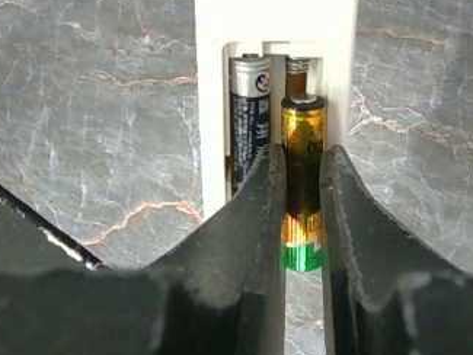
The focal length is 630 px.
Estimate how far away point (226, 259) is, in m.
0.082
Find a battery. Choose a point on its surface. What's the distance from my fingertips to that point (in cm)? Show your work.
Where the fingertips would meet: at (305, 157), depth ≈ 15.0 cm
Battery: at (304, 105), depth ≈ 14.1 cm
Ahead = object depth - fingertip depth = 14.1 - 15.0 = -0.9 cm
Right of the fingertips ≈ 0.0 cm
Down from the fingertips ≈ -1.2 cm
Straight-line distance = sqrt(ahead^2 + right^2 + down^2) = sqrt((-0.9)^2 + 0.0^2 + (-1.2)^2) = 1.5 cm
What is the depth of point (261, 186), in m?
0.113
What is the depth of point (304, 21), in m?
0.135
